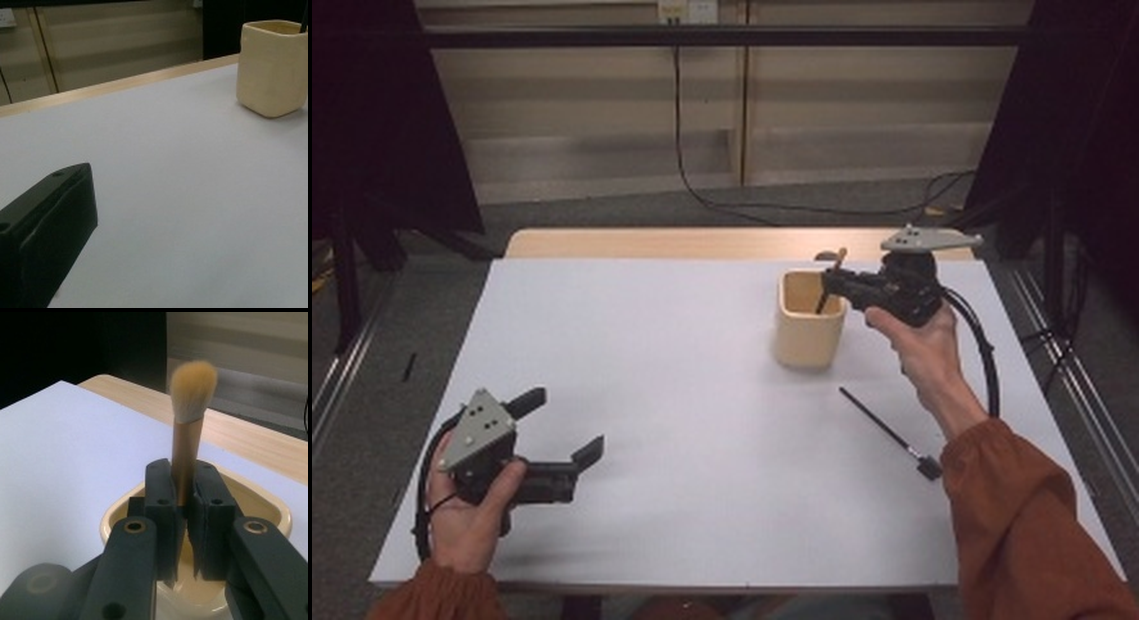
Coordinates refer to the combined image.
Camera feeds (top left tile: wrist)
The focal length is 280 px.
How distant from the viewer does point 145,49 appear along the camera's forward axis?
1.66m

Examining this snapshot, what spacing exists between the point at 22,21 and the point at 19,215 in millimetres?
1473

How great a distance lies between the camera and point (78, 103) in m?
0.43

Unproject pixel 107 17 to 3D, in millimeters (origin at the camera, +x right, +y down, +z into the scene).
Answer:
(-233, -700, 1480)

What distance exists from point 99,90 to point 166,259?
38.8 centimetres

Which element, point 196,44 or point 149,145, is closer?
point 149,145

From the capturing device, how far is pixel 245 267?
0.620 feet

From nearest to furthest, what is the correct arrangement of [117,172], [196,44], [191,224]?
[191,224]
[117,172]
[196,44]

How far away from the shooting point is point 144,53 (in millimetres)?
1665

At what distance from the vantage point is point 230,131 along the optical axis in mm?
340

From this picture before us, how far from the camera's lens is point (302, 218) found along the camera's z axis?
21.9 cm

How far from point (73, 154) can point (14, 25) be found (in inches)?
47.89

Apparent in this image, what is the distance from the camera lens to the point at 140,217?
237 mm

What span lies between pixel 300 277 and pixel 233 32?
1.42 m

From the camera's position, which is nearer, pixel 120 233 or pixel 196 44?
pixel 120 233

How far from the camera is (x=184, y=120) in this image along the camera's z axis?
372mm

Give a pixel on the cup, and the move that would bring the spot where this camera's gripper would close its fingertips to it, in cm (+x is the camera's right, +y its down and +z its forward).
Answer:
(277,67), offset (12.0, -11.3, 20.6)

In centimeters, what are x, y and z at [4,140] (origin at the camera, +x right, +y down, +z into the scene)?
(-16.9, -1.5, 35.2)

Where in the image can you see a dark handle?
[306,14]
